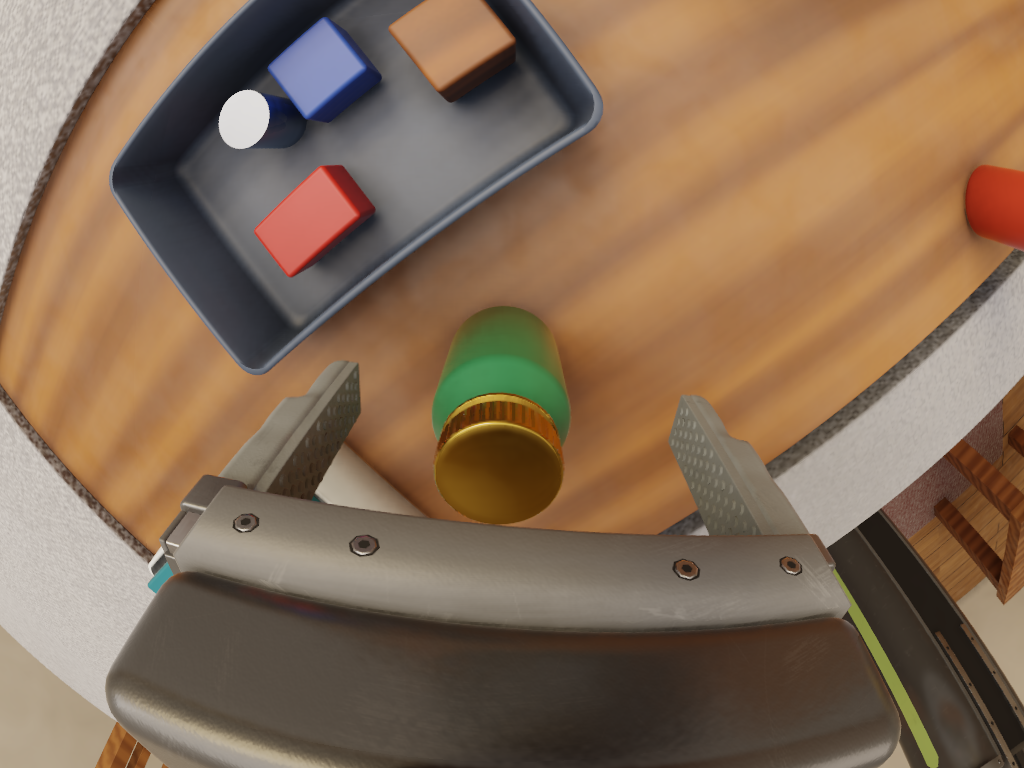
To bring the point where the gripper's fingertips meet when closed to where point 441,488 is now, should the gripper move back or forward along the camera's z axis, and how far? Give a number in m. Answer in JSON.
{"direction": "back", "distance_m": 0.028}

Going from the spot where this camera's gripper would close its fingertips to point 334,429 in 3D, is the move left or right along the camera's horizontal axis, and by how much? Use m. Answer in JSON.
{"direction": "left", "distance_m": 0.056}

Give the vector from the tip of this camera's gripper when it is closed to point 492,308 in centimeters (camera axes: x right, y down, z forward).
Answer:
(-1.1, -3.9, 3.7)

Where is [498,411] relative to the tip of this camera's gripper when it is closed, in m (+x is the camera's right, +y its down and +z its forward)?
(-0.006, 0.001, -0.033)

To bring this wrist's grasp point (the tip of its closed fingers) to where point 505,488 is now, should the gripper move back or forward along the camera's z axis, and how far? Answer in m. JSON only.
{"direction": "back", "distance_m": 0.028}

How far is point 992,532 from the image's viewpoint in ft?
4.42

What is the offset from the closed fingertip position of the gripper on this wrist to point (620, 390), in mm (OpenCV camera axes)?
(49, -4, 60)

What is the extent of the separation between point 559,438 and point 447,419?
3.5cm

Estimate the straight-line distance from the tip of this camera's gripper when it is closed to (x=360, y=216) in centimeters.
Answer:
9.0

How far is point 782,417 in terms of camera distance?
23.1 cm

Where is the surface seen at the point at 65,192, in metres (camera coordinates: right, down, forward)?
(-0.251, -0.108, 0.172)

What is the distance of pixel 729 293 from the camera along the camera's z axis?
0.20 m

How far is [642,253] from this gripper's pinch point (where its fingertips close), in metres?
0.09

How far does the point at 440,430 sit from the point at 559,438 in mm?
39

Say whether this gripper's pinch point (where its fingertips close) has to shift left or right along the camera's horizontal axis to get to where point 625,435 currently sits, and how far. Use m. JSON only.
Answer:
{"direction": "right", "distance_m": 0.054}

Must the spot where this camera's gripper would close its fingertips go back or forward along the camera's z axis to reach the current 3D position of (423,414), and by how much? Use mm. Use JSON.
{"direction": "forward", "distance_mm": 66}

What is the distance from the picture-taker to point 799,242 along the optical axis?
0.19m

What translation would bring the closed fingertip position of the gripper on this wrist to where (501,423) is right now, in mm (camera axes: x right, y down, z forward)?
(-5, 4, -37)

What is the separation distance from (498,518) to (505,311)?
0.09 metres

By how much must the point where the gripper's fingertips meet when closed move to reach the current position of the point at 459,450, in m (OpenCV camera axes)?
(-0.017, 0.011, -0.034)
